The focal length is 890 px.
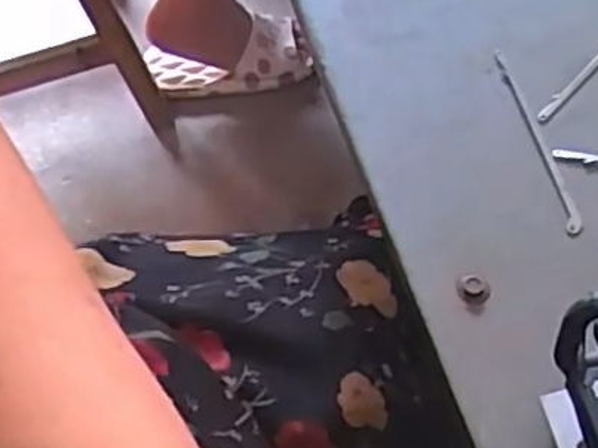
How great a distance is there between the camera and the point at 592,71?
435 mm

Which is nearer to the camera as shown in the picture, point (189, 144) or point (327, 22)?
point (327, 22)

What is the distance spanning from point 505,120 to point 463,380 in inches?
5.35

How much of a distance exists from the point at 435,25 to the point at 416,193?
10.7 cm

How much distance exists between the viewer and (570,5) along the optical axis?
0.460m

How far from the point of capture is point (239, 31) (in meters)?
1.072

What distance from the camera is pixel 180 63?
1.095m

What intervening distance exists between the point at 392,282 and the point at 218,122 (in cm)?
64.7

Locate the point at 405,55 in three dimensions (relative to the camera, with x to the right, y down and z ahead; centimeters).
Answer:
(5.5, -8.7, 45.6)

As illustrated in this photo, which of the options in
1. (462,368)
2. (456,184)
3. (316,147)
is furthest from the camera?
(316,147)

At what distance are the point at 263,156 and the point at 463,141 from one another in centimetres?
65.6

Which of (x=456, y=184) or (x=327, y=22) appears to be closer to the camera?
(x=456, y=184)

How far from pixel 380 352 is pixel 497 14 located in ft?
0.604

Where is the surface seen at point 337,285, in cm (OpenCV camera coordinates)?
(2.0, 3.1, 45.8)

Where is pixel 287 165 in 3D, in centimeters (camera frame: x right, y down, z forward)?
(-1.4, -7.0, 106.0)

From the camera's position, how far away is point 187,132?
108.7 cm

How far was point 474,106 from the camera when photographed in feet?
1.421

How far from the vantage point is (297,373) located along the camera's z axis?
1.363ft

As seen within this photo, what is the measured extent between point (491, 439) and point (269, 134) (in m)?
0.765

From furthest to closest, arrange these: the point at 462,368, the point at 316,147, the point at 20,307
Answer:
the point at 316,147, the point at 462,368, the point at 20,307

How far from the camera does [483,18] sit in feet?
1.499

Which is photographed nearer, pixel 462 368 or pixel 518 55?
pixel 462 368

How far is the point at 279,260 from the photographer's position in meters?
0.482
